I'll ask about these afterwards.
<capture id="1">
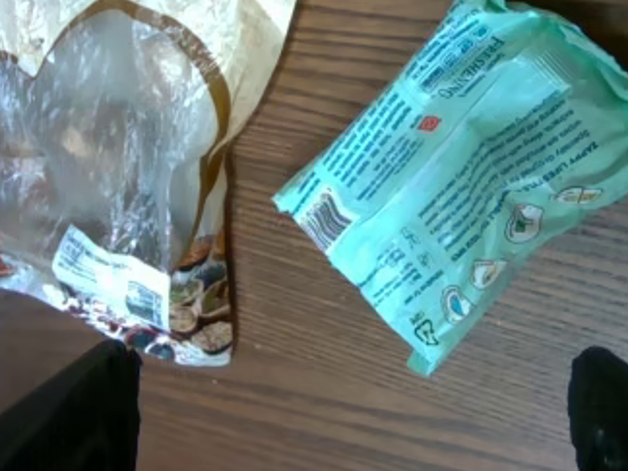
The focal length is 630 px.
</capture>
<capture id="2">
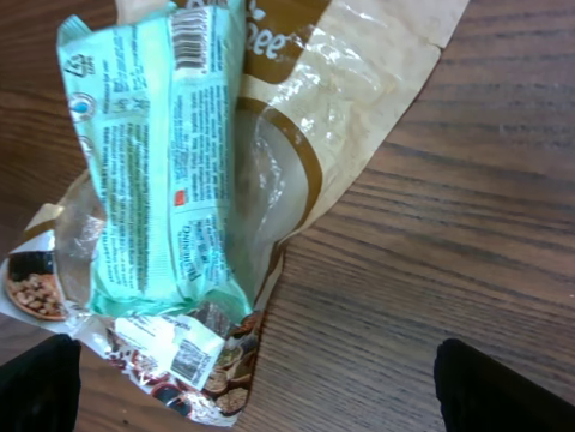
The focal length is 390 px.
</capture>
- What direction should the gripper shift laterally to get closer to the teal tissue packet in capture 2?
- Left.
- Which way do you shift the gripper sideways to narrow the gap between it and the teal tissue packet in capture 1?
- Right.
